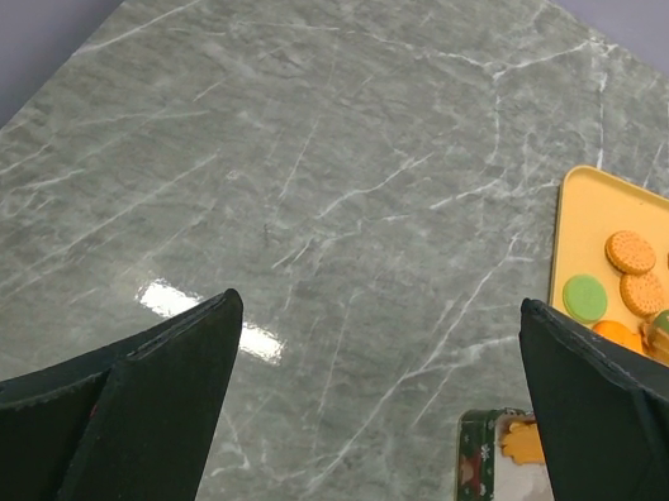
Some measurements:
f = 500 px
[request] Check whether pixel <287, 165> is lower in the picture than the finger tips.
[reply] no
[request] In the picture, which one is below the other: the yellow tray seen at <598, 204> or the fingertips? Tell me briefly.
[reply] In the picture, the fingertips are below the yellow tray seen at <598, 204>.
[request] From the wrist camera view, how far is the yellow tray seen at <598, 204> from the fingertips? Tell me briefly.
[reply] approx 16.8 inches
